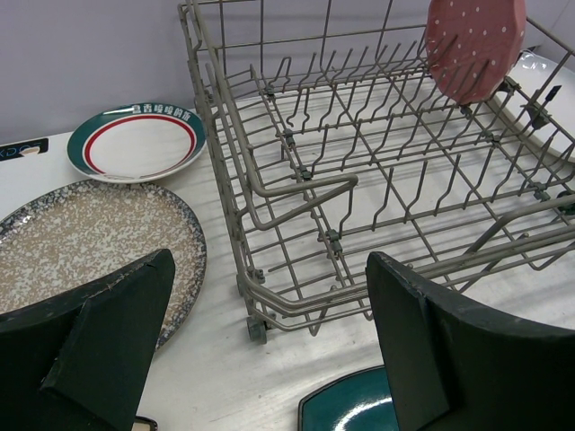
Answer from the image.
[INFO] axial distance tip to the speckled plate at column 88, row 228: 19.2 cm
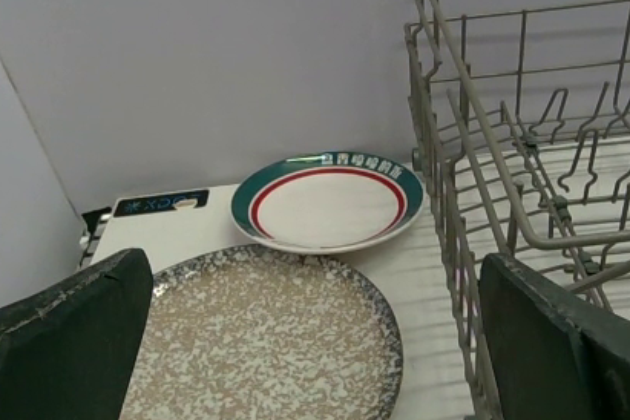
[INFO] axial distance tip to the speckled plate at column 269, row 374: 11.1 cm
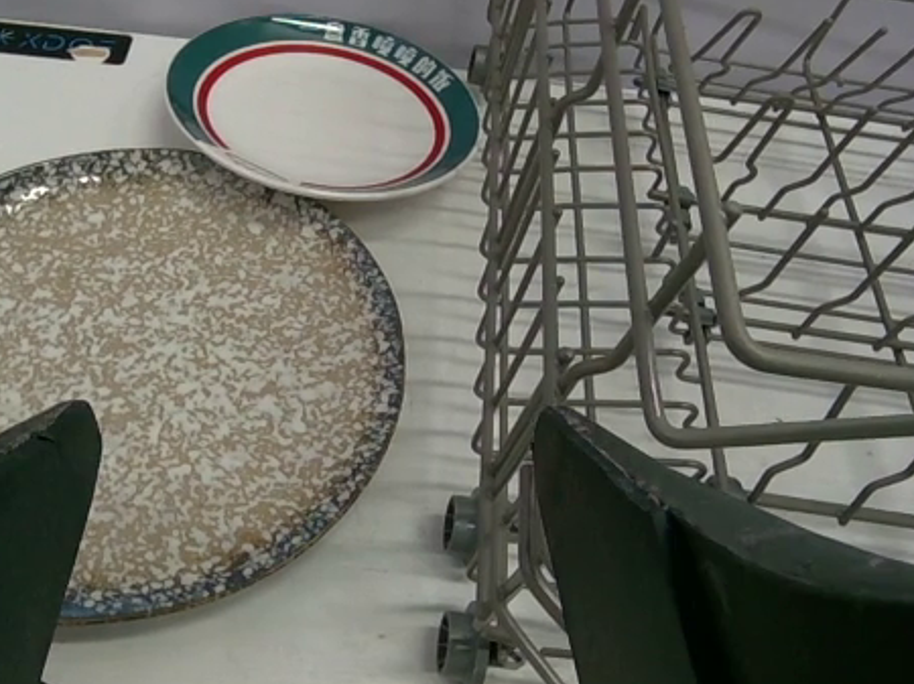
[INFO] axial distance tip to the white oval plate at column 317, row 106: 36.6 cm
